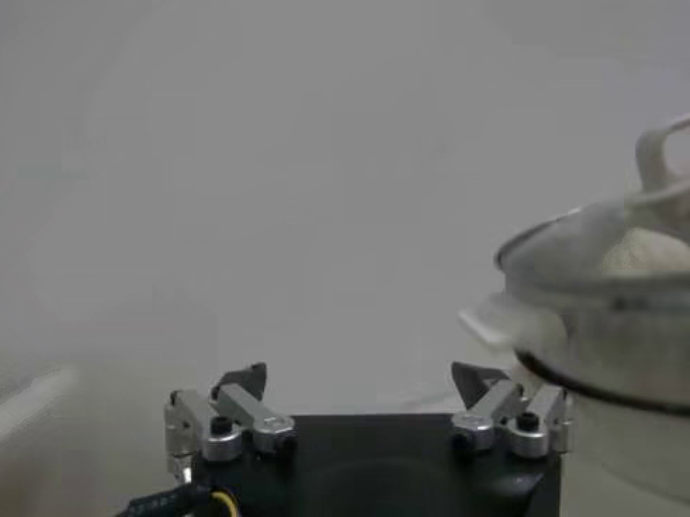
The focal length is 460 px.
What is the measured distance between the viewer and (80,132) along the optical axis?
57.6 cm

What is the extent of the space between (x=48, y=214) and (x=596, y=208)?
63.9 cm

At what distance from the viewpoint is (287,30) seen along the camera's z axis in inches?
22.54

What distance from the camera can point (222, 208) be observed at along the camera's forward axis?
23.52 inches

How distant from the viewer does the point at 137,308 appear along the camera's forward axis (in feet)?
1.986

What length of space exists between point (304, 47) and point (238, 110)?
114mm

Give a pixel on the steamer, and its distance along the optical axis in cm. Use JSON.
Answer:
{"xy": [671, 351], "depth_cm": 22.1}

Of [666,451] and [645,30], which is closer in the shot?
[666,451]

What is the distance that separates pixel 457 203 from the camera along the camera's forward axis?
2.020 feet

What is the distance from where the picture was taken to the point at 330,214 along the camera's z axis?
607 millimetres

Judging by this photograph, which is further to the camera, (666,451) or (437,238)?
(437,238)

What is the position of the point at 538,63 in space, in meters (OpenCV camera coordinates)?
(0.251, -0.251, 0.601)

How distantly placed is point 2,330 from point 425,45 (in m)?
0.667

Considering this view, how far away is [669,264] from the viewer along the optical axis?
359 mm

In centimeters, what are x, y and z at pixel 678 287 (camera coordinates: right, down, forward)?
(15.1, 1.3, 21.0)

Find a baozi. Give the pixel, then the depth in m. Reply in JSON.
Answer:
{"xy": [648, 253], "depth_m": 0.369}

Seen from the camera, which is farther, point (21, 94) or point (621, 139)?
point (621, 139)

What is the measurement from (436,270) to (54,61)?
0.554 m

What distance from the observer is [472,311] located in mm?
332
